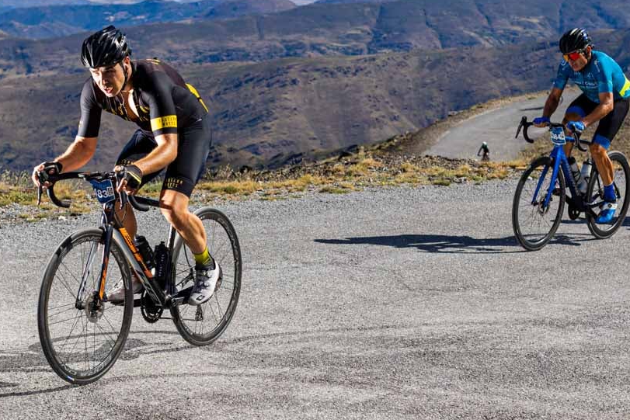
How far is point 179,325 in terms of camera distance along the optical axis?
5.97 meters

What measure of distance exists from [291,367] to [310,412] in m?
0.79

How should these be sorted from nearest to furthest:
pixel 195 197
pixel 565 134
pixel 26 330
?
pixel 26 330, pixel 565 134, pixel 195 197

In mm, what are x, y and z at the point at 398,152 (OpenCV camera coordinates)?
(5123, -3509, 50074)

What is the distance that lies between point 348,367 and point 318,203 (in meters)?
7.62

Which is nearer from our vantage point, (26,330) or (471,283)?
(26,330)

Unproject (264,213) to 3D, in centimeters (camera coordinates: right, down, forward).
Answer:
(-76, 5, 1247)

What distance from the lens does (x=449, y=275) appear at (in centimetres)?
855

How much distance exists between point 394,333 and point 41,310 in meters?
2.81

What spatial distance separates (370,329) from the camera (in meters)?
6.66

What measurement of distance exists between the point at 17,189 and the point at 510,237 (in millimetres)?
8626

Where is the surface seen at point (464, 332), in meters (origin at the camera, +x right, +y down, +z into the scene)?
(1.19, 0.98, 6.58)

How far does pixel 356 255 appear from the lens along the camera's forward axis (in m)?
9.49

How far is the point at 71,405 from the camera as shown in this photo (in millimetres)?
5026

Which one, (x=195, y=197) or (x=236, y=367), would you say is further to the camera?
(x=195, y=197)

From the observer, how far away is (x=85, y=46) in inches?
200

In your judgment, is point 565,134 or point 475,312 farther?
point 565,134

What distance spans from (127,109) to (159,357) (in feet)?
5.69

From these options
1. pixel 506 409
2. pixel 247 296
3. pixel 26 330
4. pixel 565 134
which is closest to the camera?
pixel 506 409

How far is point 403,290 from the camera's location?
7973mm

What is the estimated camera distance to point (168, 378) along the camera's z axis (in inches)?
215

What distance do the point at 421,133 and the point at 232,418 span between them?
54.3 m

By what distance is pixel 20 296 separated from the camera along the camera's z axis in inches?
301
